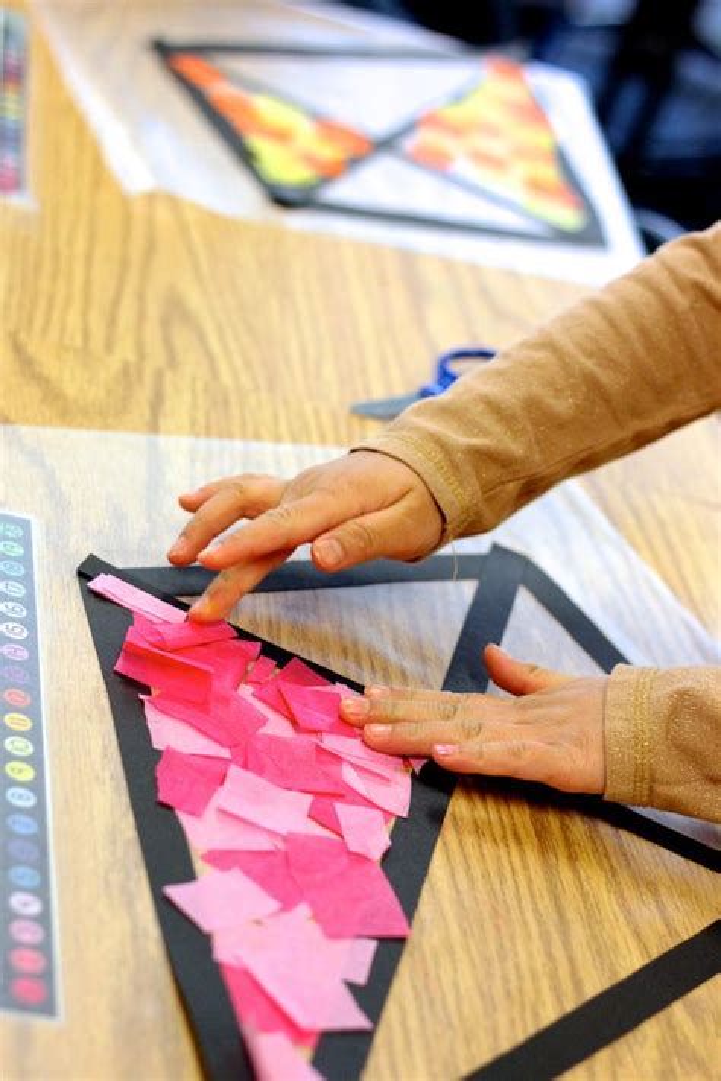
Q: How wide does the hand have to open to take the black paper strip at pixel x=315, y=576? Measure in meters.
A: 0.013 m
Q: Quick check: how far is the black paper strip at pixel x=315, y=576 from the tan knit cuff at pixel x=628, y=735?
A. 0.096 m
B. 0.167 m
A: B
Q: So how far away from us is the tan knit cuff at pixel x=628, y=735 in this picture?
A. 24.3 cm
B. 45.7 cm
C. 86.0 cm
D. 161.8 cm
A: C
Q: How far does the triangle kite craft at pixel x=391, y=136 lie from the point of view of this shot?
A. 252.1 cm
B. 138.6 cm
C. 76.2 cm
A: B
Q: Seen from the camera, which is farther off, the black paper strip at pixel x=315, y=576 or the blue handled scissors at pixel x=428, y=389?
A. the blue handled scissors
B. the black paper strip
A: A
